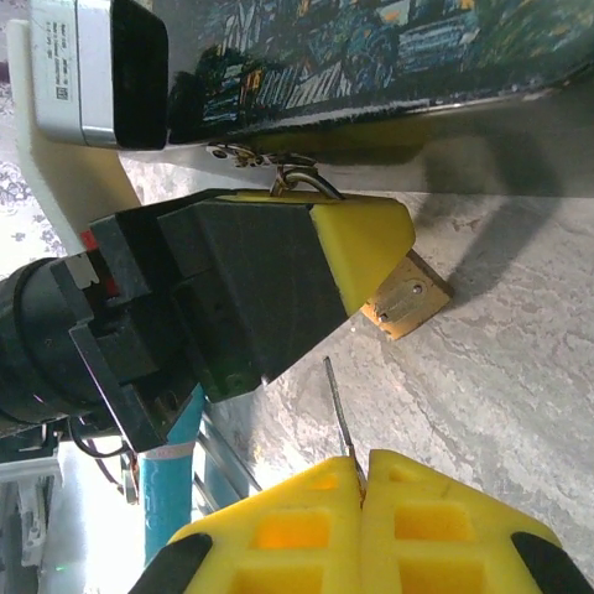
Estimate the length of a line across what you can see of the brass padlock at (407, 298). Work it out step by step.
Physical size: about 3.1 cm
Endpoints: (379, 327), (434, 272)
Size in the image = sqrt((434 - 379)^2 + (327 - 272)^2) = 78 px
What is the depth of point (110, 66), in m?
0.135
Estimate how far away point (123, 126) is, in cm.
14.4
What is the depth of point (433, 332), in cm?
18.4
